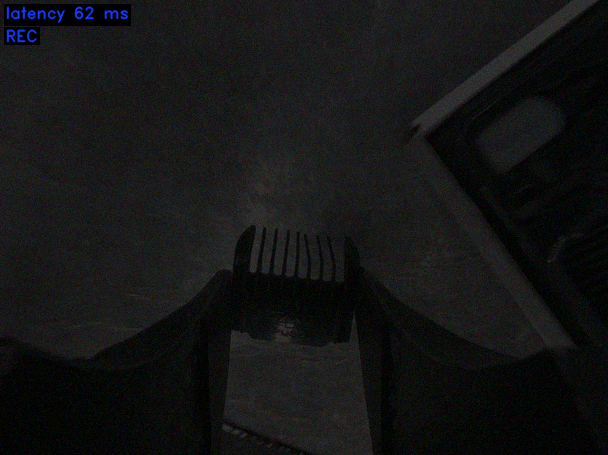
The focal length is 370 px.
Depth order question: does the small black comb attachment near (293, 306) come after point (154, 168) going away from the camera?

No

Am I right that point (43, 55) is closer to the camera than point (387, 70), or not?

No

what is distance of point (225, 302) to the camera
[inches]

4.7

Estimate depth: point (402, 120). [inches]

8.5

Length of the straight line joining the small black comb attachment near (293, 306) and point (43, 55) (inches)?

9.8

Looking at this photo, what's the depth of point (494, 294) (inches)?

8.5

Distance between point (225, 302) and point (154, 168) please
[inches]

6.2

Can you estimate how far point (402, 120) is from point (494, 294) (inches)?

4.5

